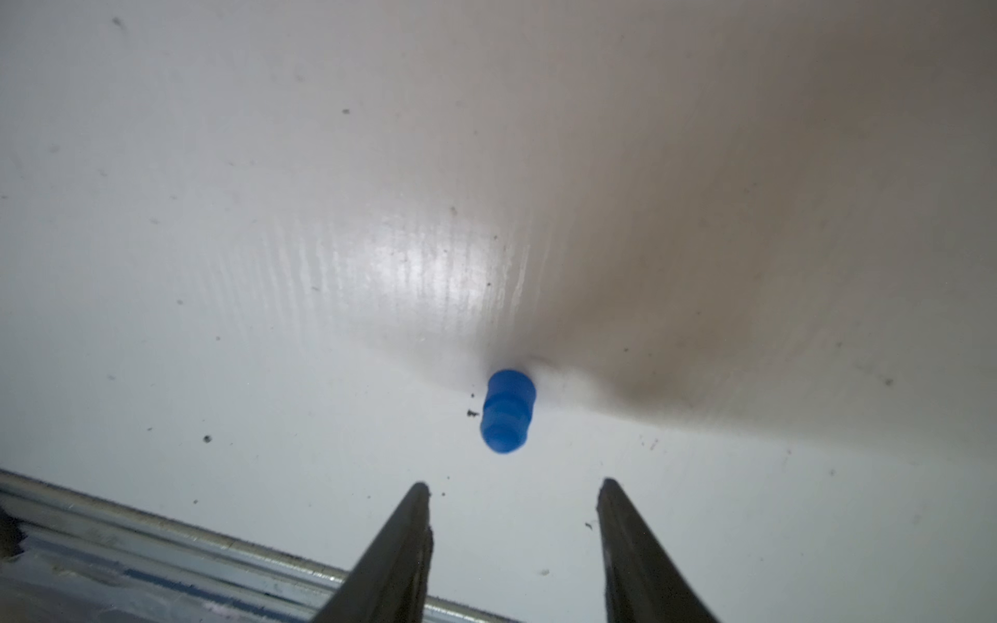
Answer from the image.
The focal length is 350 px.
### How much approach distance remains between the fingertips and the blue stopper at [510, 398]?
2.1 cm

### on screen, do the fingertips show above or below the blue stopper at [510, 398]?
below

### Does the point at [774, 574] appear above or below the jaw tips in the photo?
below

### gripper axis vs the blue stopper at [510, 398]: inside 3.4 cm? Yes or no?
yes

